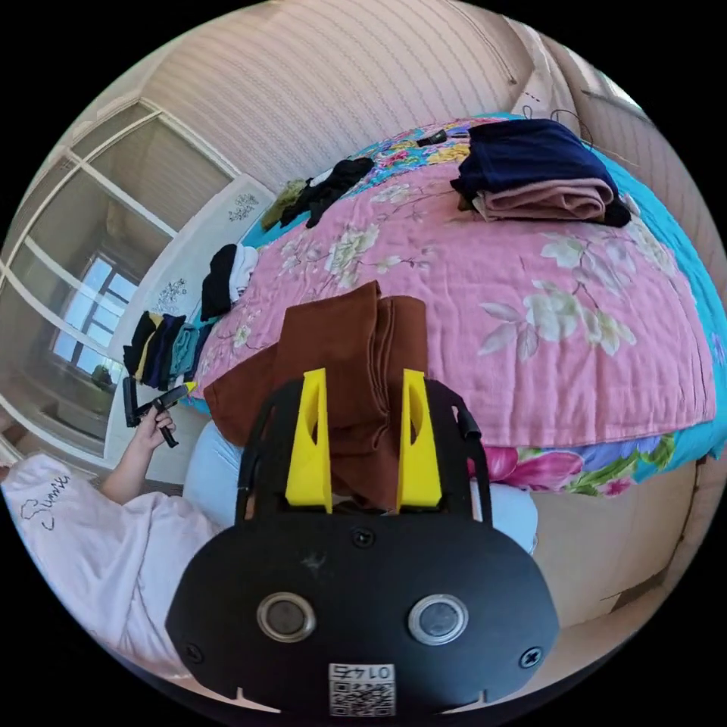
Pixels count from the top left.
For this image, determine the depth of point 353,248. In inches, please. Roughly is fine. 18in, roughly.
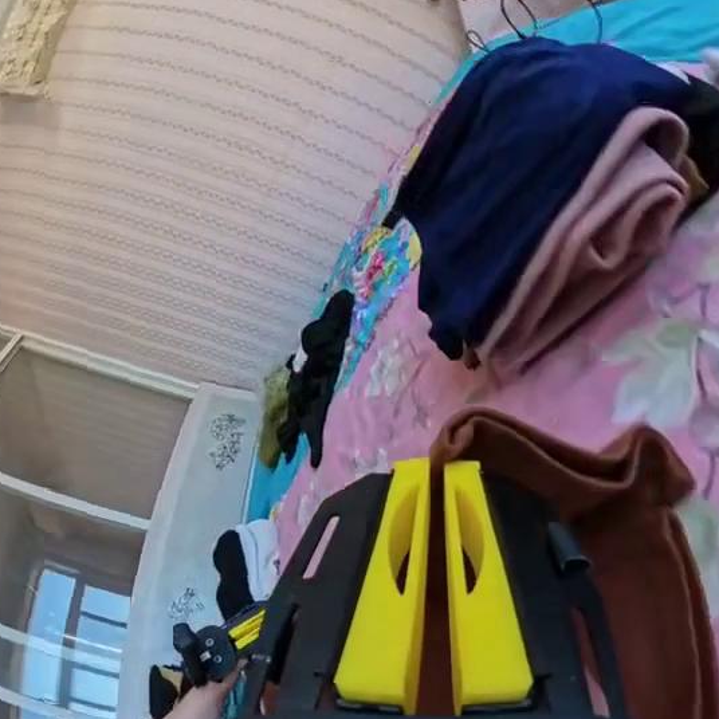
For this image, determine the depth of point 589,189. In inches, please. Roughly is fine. 8in, roughly.
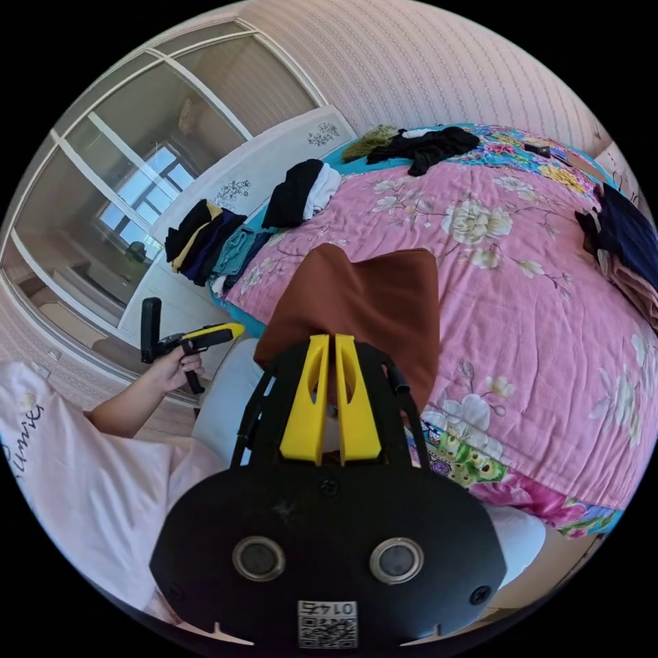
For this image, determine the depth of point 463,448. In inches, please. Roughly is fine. 7in, roughly.
